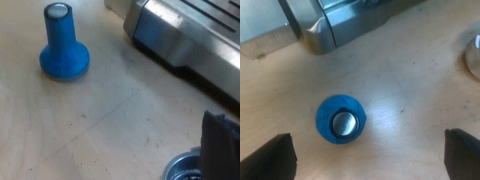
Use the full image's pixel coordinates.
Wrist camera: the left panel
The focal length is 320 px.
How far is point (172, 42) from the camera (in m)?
0.29
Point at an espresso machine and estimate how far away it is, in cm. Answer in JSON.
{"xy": [191, 25], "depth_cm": 28.0}
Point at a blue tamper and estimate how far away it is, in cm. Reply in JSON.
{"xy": [63, 46], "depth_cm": 29.8}
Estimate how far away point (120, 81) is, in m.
0.31
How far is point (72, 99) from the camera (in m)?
0.30
